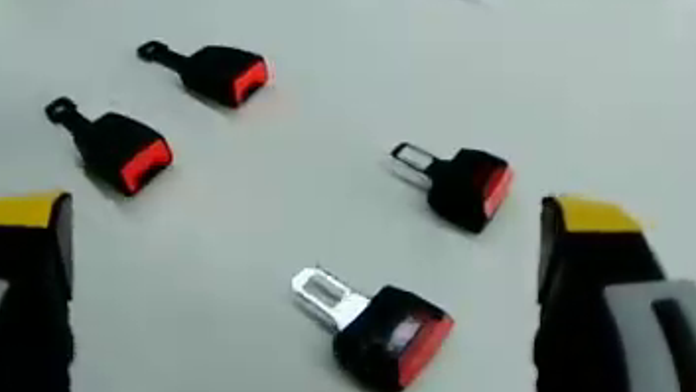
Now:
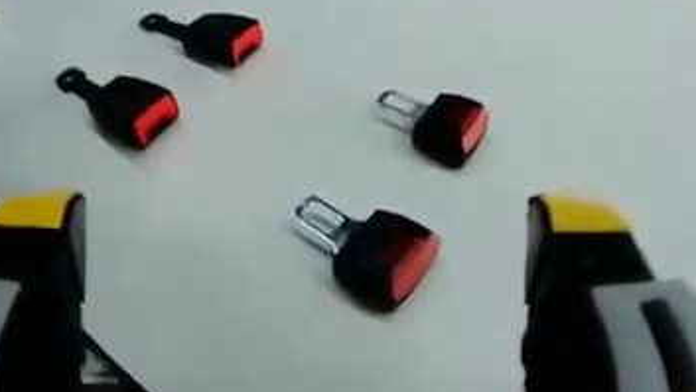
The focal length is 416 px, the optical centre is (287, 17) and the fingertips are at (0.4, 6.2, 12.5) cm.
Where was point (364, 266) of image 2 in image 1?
[369, 348]
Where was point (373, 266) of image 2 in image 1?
[379, 349]
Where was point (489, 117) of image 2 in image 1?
[514, 176]
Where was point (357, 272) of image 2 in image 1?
[361, 354]
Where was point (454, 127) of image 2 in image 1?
[476, 189]
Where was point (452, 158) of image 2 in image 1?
[471, 223]
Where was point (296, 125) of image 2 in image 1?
[301, 176]
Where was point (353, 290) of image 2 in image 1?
[355, 372]
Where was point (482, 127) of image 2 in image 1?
[505, 188]
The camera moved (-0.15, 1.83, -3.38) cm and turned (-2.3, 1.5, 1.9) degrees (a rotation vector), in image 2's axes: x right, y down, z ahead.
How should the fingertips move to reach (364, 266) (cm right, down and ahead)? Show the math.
Same point in image 1: (369, 348)
Lens distortion: too large to triangulate
Depth by eye ~ 18.6 cm
Right of the camera ~ 4.0 cm
Down from the camera ~ 13.0 cm
Offset = (right, down, depth) - fingertips = (4.0, 13.0, 18.6) - (0.4, 6.2, 12.5) = (3.6, 6.8, 6.1) cm
Is that point where the fingertips would close? no
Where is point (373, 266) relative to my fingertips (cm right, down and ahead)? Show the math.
Same point in image 1: (379, 349)
Lens distortion: too large to triangulate
Depth by eye ~ 18.4 cm
Right of the camera ~ 4.4 cm
Down from the camera ~ 12.9 cm
Offset = (right, down, depth) - fingertips = (4.4, 12.9, 18.4) - (0.4, 6.2, 12.5) = (4.0, 6.7, 5.9) cm
Is that point where the fingertips would close? no
